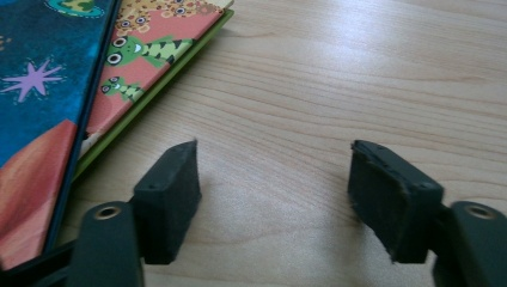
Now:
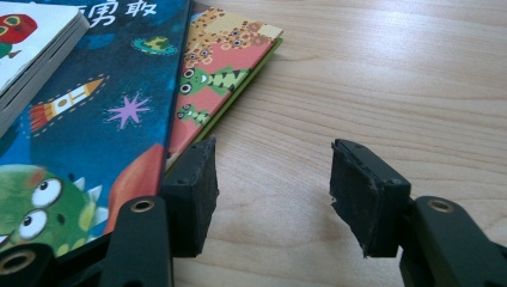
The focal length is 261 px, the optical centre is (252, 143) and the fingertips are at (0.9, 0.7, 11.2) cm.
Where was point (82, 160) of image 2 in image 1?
out of view
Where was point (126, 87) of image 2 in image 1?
[32, 53]
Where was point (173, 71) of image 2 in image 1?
[98, 35]
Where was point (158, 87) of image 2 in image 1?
[75, 54]
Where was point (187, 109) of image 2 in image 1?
[114, 82]
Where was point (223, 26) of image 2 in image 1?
out of view
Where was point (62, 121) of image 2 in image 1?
out of view
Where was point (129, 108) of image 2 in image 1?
[34, 77]
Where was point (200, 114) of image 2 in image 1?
[130, 88]
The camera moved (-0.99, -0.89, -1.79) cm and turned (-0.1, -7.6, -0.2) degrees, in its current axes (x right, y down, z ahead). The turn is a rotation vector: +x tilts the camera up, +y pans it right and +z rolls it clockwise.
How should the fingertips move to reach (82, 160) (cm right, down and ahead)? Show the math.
Same point in image 1: out of view, so can't triangulate
Depth by eye ≈ 11.8 cm
Right of the camera = (x - centre x) * depth / focal length = (82 - 252) * 11.8 / 261 = -7.7 cm
Down from the camera = (y - centre y) * depth / focal length = (160 - 143) * 11.8 / 261 = 0.8 cm
From the fingertips = (right, down, depth) - fingertips = (-7.7, 0.8, 11.8) - (0.9, 0.7, 11.2) = (-8.6, 0.1, 0.6) cm
Between the fingers? no
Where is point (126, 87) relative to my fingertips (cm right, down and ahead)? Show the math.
Same point in image 1: (32, 53)
Lens distortion: small
Corrected for the turn = (32, 53) rotated by (0.1, 7.6, 0.2) degrees = (86, 60)
Disparity in x = 86 - 126 = -40 px
Pixels from centre = 86 - 252 = -166 px
Depth = (focal length * move right - pixels from centre * move ahead) / disparity = (261 * (-0.99) - (-166) * (-1.79)) / (-40) = (-258.39 - 297.14) / (-40) = -555.53 / (-40) = 13.9 cm
Right of the camera = (x - centre x) * depth / focal length = (126 - 252) * 13.9 / 261 = -6.7 cm
Down from the camera = (y - centre y) * depth / focal length = (87 - 143) * 13.9 / 261 = -3.0 cm
From the fingertips = (right, down, depth) - fingertips = (-6.7, -3.0, 13.9) - (0.9, 0.7, 11.2) = (-7.6, -3.7, 2.7) cm
Between the fingers? no
